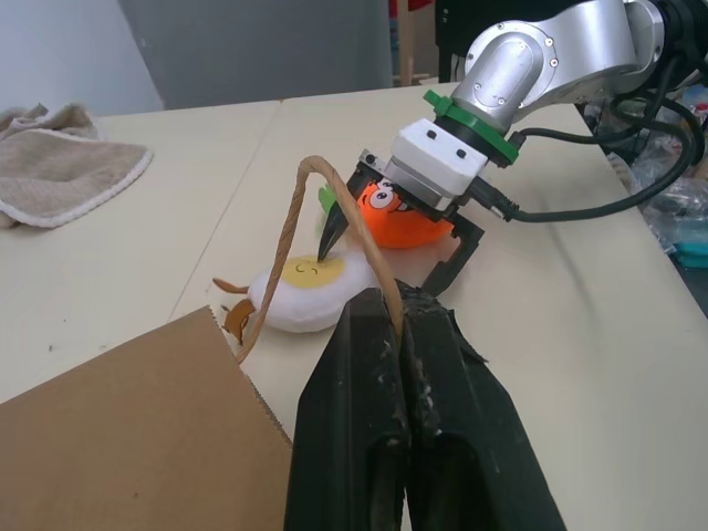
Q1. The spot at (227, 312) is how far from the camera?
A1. 0.339 metres

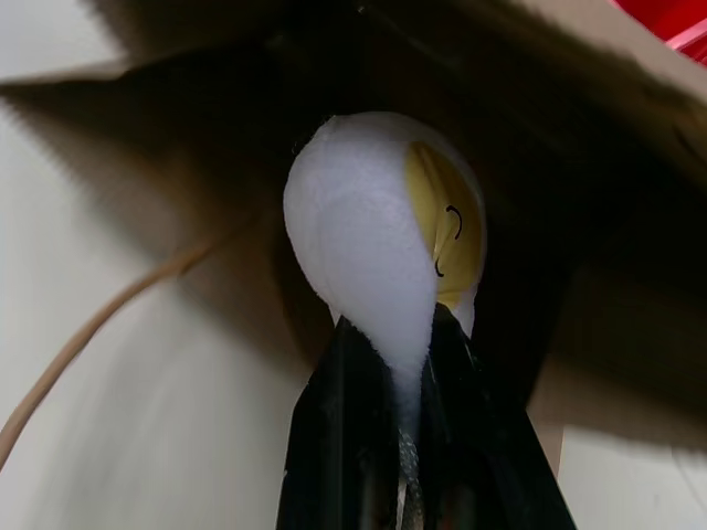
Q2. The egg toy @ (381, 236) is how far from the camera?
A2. 0.068 metres

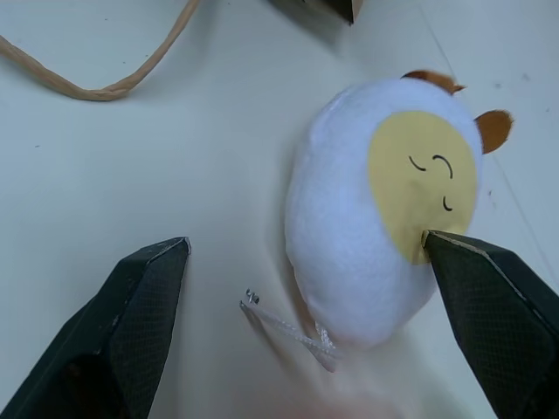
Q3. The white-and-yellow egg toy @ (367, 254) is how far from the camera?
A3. 0.095 metres

